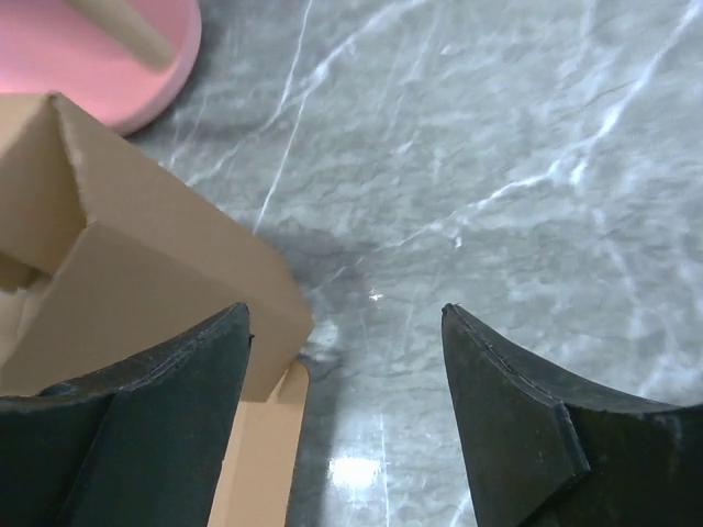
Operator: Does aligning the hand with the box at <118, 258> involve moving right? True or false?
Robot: false
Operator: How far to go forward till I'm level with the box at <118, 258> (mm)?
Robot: about 16 mm
